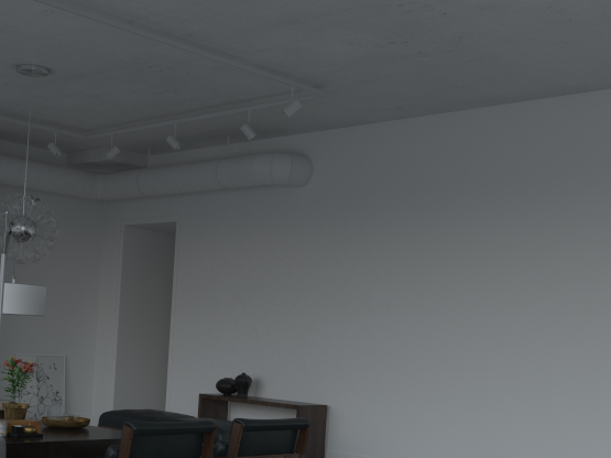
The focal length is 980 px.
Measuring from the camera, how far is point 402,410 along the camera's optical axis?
27.7 feet

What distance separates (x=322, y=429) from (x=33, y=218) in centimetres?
322

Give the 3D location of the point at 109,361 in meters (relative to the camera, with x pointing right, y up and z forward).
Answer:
(-2.30, -1.56, 11.32)

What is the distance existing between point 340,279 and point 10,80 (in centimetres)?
340

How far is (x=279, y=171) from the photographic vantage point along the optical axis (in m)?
9.36

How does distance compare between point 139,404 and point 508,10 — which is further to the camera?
point 139,404

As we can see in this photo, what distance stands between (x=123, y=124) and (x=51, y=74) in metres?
1.80

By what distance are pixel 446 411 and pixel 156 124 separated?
3778 mm

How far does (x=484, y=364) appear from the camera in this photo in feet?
26.1

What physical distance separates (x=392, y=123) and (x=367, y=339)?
6.42ft

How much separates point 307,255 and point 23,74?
3.16 m

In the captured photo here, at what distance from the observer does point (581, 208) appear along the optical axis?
7578 mm

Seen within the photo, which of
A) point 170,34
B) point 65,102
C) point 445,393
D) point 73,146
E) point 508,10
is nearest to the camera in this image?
point 508,10

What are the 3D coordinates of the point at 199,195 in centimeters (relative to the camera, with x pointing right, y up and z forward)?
(-115, 36, 1058)

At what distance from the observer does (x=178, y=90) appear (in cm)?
823

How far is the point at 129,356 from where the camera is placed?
11.4 m

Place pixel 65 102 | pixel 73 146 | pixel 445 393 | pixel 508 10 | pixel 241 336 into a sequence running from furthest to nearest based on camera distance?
pixel 73 146 > pixel 241 336 > pixel 65 102 > pixel 445 393 > pixel 508 10

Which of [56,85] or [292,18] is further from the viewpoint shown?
[56,85]

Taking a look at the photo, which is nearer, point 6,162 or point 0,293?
point 0,293

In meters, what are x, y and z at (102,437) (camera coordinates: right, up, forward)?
(-1.49, -1.53, 7.04)

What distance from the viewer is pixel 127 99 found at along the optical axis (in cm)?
862

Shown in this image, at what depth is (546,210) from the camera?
25.5 feet

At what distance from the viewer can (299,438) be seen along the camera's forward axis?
637cm
